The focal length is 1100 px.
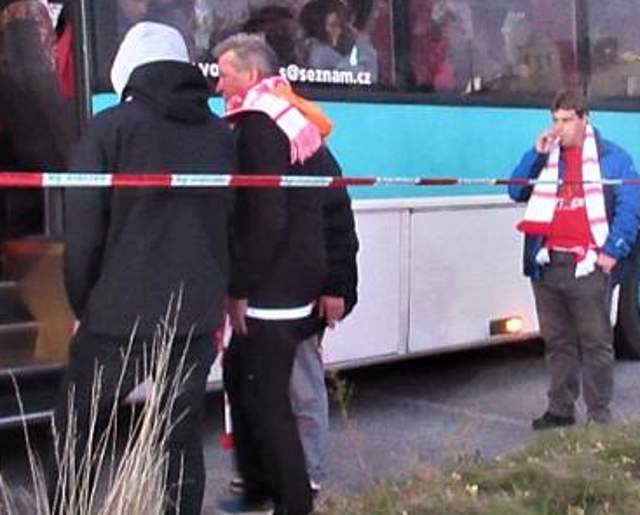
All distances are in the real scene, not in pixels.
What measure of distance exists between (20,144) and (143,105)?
2.71m

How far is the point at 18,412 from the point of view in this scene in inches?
197

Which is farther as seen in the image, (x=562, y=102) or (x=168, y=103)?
(x=562, y=102)

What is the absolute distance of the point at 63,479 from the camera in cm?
356

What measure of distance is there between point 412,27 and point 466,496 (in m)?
3.06

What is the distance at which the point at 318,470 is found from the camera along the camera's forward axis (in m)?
4.62

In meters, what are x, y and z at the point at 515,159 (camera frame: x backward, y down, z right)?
(-7.18, -0.64, 1.28)

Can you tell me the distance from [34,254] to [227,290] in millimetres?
2185

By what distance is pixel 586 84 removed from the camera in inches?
299

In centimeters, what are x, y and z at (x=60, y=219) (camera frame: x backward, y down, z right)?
(-585, -21, -137)

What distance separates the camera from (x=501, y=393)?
7289 mm

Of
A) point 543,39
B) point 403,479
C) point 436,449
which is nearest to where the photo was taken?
point 403,479

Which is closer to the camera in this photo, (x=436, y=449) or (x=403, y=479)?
(x=403, y=479)

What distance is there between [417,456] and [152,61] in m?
2.90

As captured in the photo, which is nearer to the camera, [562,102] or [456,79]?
[562,102]

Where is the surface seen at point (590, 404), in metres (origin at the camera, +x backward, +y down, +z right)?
(-6.02, 0.80, 1.48)

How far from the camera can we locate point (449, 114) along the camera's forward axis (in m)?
6.75

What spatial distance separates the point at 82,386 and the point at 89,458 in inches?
12.7

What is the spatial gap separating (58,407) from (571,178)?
310 cm

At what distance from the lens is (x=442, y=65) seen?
22.0 feet

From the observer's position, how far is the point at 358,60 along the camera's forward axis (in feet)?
20.6

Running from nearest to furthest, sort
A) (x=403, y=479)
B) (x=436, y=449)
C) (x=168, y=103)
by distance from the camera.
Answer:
(x=168, y=103) → (x=403, y=479) → (x=436, y=449)

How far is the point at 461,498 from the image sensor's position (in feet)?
15.1
